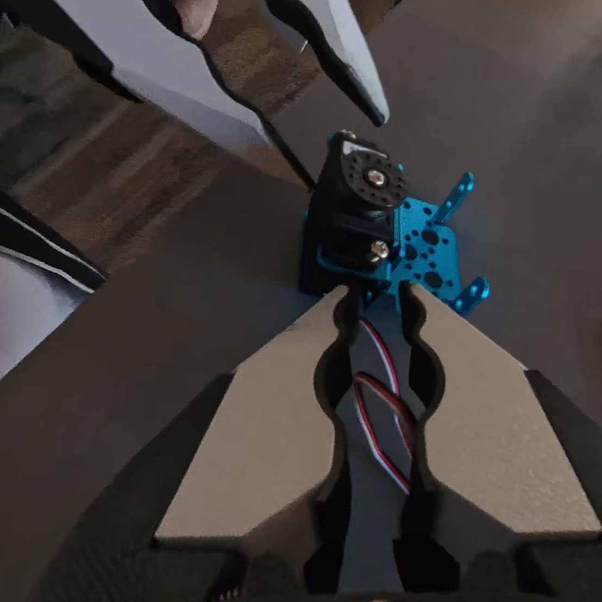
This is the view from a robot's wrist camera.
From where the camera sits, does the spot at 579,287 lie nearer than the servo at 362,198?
no

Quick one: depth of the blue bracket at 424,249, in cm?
approximately 16.5 cm

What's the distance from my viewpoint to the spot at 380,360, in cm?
approximately 16.0 cm

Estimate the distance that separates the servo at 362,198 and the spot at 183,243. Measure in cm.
approximately 9.2 cm

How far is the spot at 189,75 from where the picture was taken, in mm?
approximately 142 mm

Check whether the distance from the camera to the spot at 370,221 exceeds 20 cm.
no

